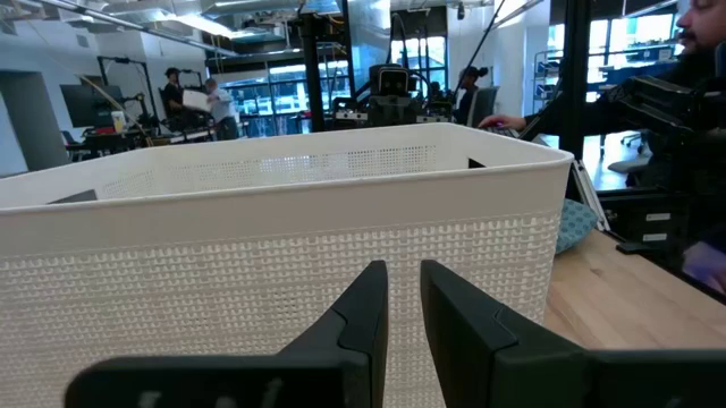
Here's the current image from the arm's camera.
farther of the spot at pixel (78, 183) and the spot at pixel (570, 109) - The spot at pixel (570, 109).
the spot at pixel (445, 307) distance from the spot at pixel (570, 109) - 746 mm.
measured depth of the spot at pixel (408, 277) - 182 mm.
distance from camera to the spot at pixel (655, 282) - 466 mm.
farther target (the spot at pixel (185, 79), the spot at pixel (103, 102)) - The spot at pixel (185, 79).
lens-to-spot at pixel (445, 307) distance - 80 mm.
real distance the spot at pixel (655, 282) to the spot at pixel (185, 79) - 5525 mm.
